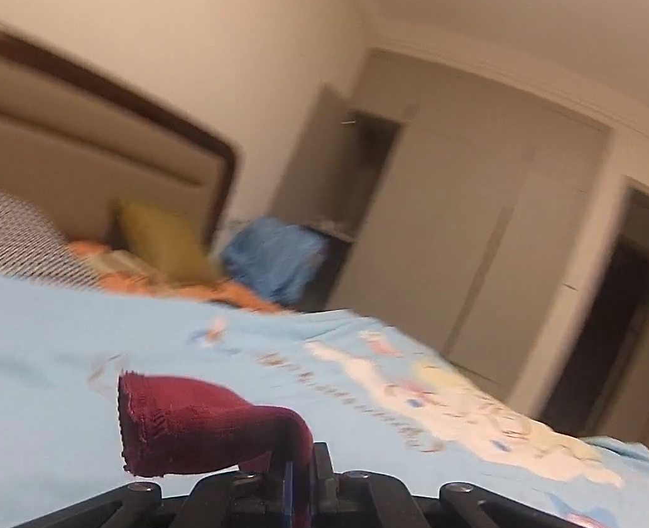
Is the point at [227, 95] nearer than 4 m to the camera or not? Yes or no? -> yes
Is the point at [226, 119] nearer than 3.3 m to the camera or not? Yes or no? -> yes
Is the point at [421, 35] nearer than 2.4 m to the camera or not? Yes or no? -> no
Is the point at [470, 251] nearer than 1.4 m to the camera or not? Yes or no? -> no
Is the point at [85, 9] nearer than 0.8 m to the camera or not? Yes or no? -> no
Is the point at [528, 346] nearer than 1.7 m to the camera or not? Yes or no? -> no
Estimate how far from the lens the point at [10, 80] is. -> ~1.06 m
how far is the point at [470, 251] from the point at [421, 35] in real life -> ~1.62 m
